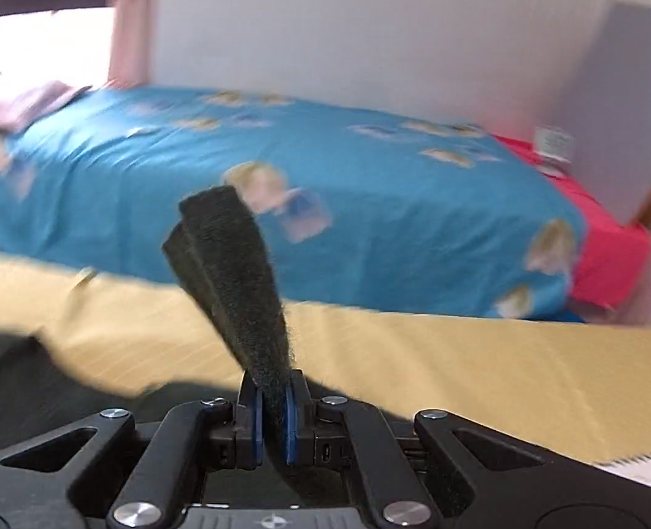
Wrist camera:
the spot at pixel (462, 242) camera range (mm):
833
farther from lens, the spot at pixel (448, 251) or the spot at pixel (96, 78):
spot at pixel (96, 78)
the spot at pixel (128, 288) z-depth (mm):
406
